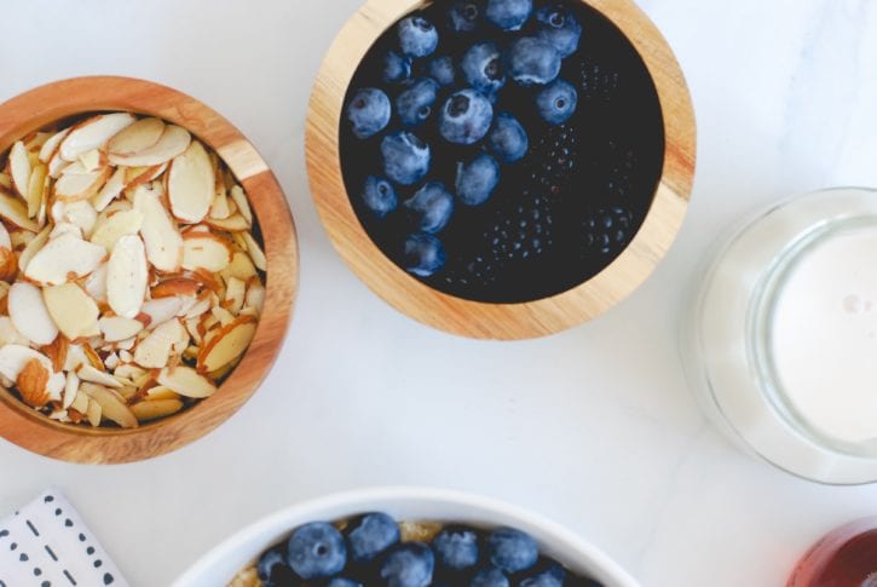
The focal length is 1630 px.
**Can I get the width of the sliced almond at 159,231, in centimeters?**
0.9 centimeters

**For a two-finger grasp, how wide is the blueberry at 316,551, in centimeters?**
1.4 centimeters

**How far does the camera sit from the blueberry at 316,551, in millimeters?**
397 millimeters

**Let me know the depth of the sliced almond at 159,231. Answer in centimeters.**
41.9 centimeters

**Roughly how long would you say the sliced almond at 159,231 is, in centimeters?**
2.3 centimeters

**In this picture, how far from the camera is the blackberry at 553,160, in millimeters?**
410 millimeters

